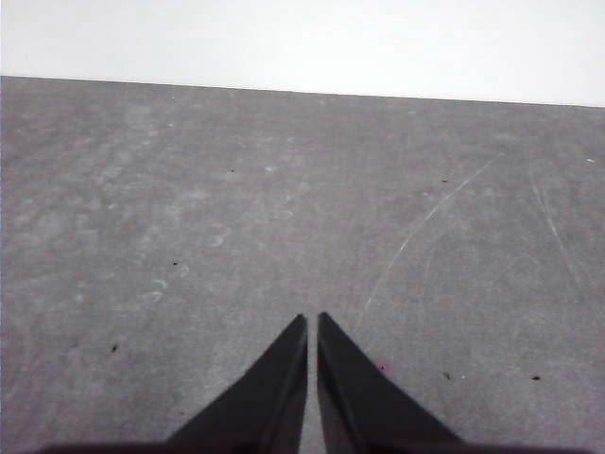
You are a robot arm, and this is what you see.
Input: Tell me if pixel <492, 412> is nearer to the camera than 150 mm.
(A) Yes
(B) No
Output: (B)
Input: Depth reading at pixel <490, 161>?
(A) 2221 mm
(B) 242 mm
(C) 506 mm
(D) 1060 mm
Output: (C)
Input: How far back from the lens is pixel <410, 164>?
(A) 3917 mm
(B) 1956 mm
(C) 976 mm
(D) 487 mm
Output: (D)
Input: For the log: distance between pixel <490, 161> and pixel <362, 318>?
(A) 317 mm
(B) 953 mm
(C) 549 mm
Output: (A)
Input: Tell me which of pixel <214, 113> and pixel <519, 427> is more distant from the lens.
(A) pixel <519, 427>
(B) pixel <214, 113>
Output: (B)
